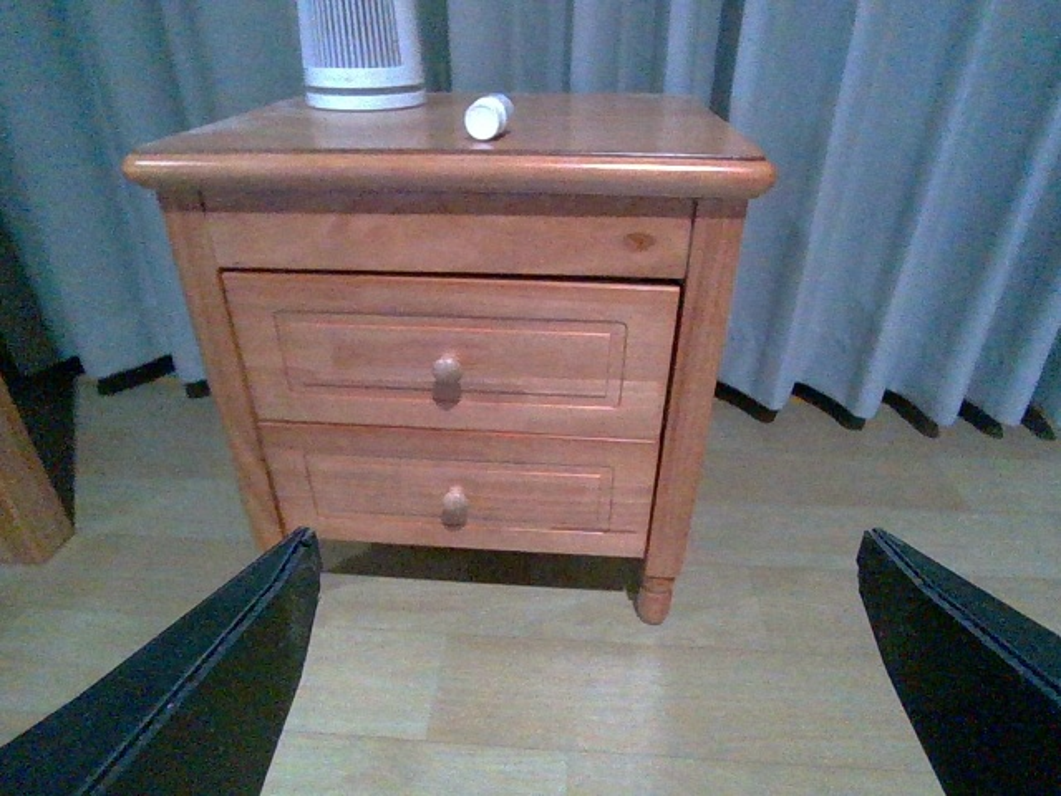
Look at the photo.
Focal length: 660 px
- true length of the drawer at 488,355 (centimeters): 36.4
- farther from lens, the large white ribbed cylinder at 362,65 or the drawer at 488,355: large white ribbed cylinder
- distance from the knob at 455,504 to the drawer at 488,355 (centimeters): 16.5
- range to the knob at 455,504 (centimeters): 63.4
